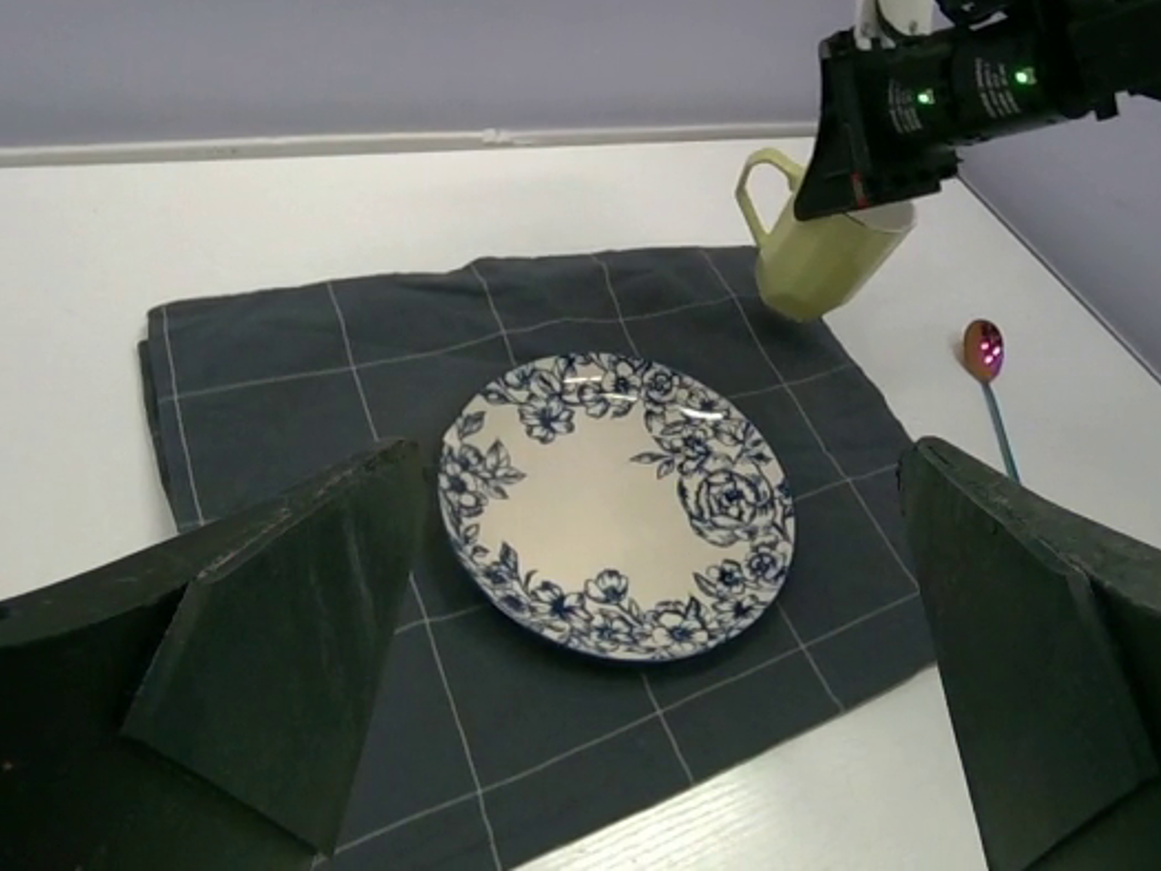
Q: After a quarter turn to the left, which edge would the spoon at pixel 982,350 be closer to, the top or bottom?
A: Top
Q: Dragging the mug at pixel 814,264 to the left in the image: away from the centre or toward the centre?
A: Toward the centre
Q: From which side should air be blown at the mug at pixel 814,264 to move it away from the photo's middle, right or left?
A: Left
